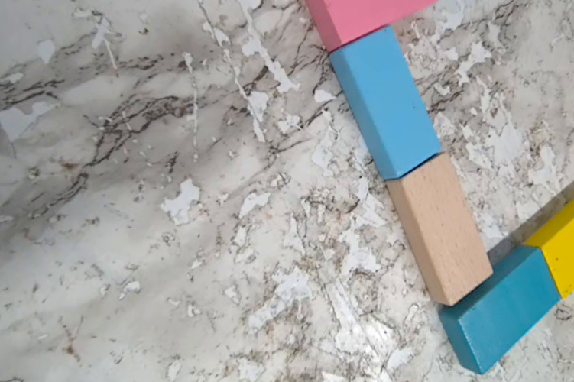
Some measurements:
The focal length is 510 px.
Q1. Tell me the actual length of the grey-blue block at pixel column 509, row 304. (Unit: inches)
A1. 2.5 inches

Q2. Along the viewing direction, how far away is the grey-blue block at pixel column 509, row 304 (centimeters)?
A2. 24.7 centimeters

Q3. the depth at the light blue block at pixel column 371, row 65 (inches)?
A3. 8.8 inches

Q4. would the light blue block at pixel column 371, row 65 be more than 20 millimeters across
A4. yes

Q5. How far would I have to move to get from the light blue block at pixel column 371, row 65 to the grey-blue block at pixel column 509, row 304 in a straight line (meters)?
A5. 0.126 meters

